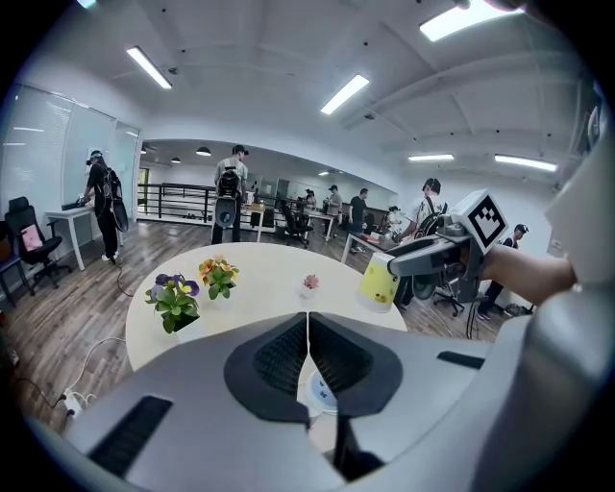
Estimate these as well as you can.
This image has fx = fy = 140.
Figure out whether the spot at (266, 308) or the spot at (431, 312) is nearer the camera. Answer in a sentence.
The closer one is the spot at (266, 308).
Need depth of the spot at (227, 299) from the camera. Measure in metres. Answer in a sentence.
The depth is 0.36 meters.
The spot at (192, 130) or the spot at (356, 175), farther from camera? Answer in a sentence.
The more distant is the spot at (356, 175).
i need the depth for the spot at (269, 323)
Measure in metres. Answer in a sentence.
Its depth is about 0.09 meters.
